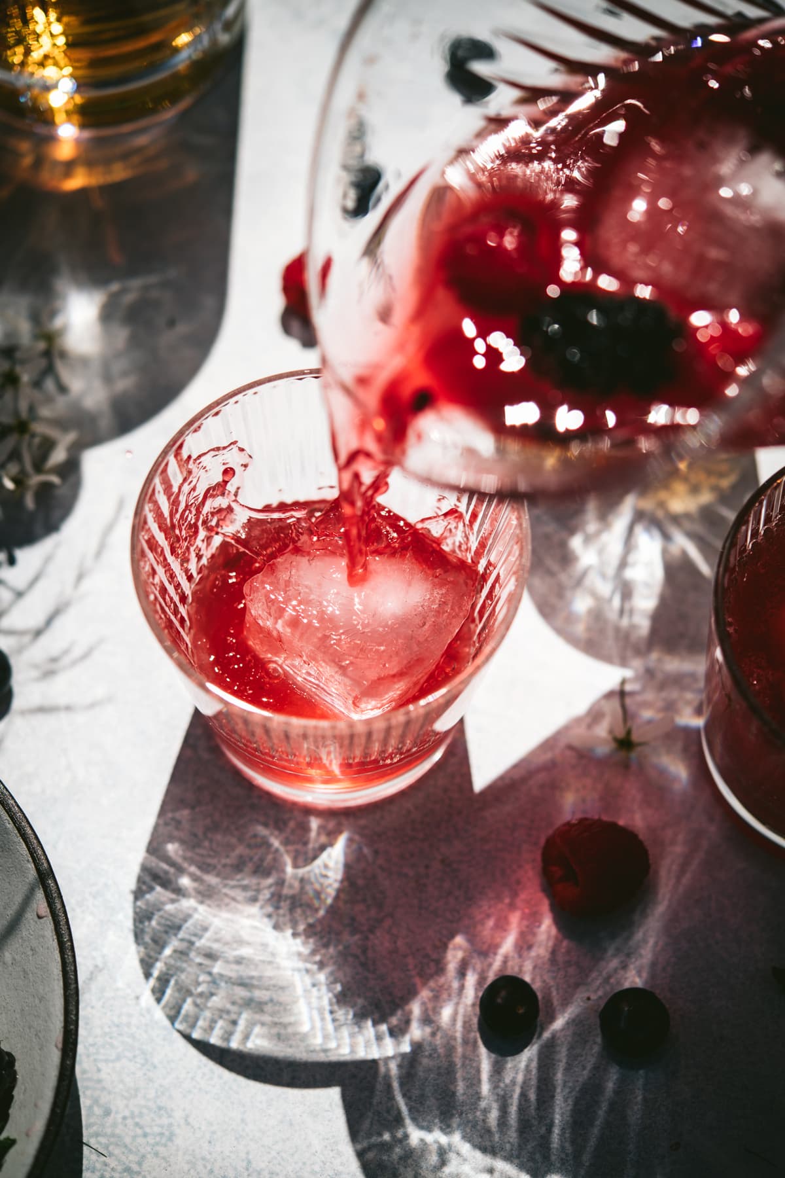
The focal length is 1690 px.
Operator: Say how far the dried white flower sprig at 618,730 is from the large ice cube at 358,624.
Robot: 0.07 m or so.
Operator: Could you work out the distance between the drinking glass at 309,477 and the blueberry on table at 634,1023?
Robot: Roughly 0.15 m.
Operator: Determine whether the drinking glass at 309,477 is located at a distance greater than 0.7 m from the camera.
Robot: no
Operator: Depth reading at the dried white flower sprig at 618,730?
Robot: It's about 0.40 m away.
